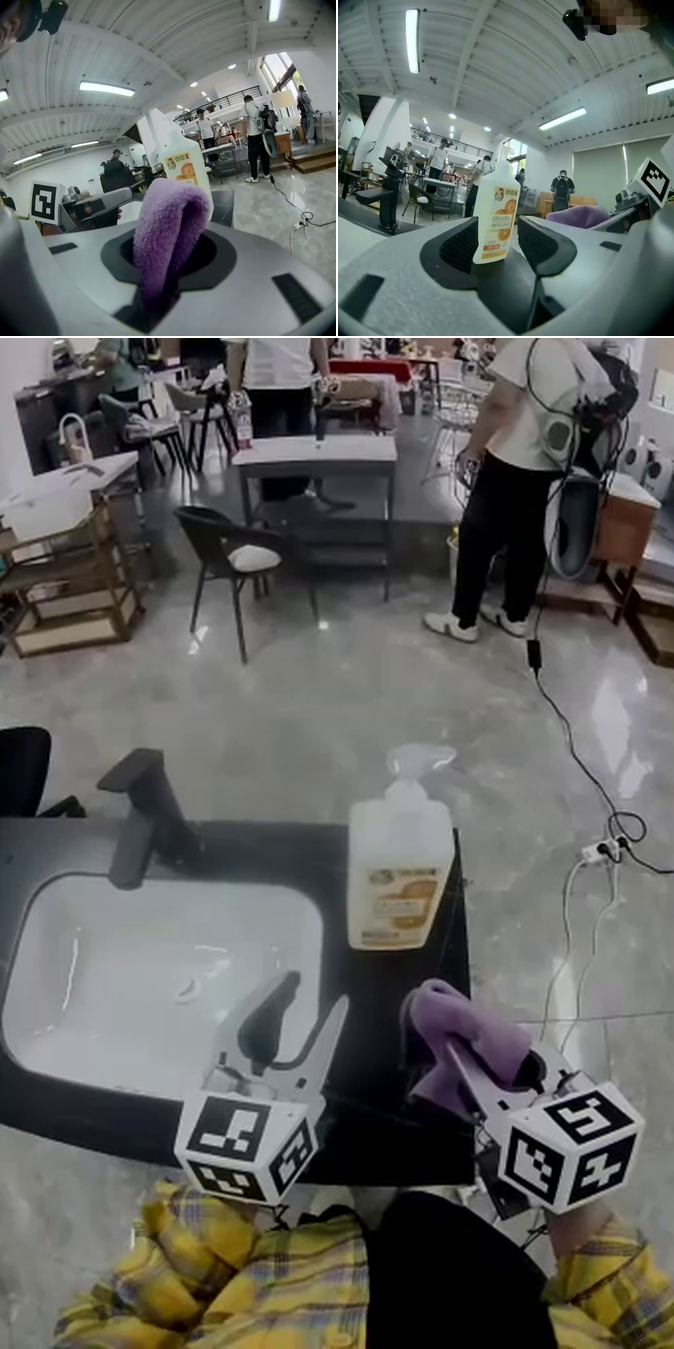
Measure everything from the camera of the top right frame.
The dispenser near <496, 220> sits 0.20 meters from the camera.
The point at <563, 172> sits 2.40 meters from the camera.
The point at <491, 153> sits 5.84 meters from the camera.
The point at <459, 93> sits 2.01 meters from the camera.
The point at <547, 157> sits 4.28 meters from the camera.
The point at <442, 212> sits 2.07 meters from the camera.
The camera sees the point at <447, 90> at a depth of 1.87 meters.
